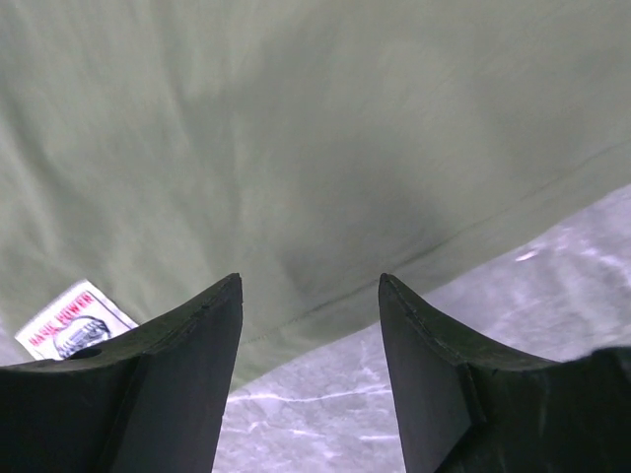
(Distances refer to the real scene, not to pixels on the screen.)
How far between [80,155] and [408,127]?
0.437 feet

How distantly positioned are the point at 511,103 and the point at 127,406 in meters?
0.165

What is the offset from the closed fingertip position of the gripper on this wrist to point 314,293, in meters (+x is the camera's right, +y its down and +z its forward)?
(0.001, 0.011, 0.046)

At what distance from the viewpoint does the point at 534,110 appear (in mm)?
158

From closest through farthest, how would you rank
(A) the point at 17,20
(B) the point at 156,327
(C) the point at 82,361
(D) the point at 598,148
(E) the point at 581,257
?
(C) the point at 82,361, (B) the point at 156,327, (A) the point at 17,20, (D) the point at 598,148, (E) the point at 581,257

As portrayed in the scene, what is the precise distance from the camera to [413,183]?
17.1 centimetres

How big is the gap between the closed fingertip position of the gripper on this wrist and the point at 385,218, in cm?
5.2

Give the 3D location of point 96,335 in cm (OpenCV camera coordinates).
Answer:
(-11.5, 5.1, 19.5)

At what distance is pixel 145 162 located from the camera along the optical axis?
0.159m

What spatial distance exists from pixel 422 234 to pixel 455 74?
0.231 ft

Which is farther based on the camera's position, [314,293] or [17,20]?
[314,293]

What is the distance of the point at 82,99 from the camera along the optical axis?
146mm

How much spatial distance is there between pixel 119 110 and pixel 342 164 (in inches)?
3.55

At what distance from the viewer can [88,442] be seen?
58 mm

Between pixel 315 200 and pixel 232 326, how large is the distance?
2.65 inches

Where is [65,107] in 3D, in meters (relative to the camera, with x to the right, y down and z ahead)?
(-0.099, -0.048, 0.147)

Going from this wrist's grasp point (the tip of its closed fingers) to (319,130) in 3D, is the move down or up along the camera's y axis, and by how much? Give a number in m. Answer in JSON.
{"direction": "up", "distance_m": 0.061}

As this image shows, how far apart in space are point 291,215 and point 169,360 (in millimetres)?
101

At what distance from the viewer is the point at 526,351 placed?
0.221 meters

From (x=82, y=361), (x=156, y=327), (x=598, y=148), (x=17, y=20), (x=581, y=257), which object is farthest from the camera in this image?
(x=581, y=257)

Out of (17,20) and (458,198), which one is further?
(458,198)

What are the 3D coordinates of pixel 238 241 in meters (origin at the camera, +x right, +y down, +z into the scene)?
(-0.039, 0.003, 0.178)

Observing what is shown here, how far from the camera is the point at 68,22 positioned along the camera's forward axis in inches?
5.29

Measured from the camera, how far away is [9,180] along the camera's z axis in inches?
5.97

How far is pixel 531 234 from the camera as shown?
0.185 m

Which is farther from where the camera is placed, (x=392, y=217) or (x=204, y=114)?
(x=392, y=217)

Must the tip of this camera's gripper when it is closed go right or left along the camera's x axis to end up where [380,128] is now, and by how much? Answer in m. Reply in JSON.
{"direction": "right", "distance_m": 0.028}
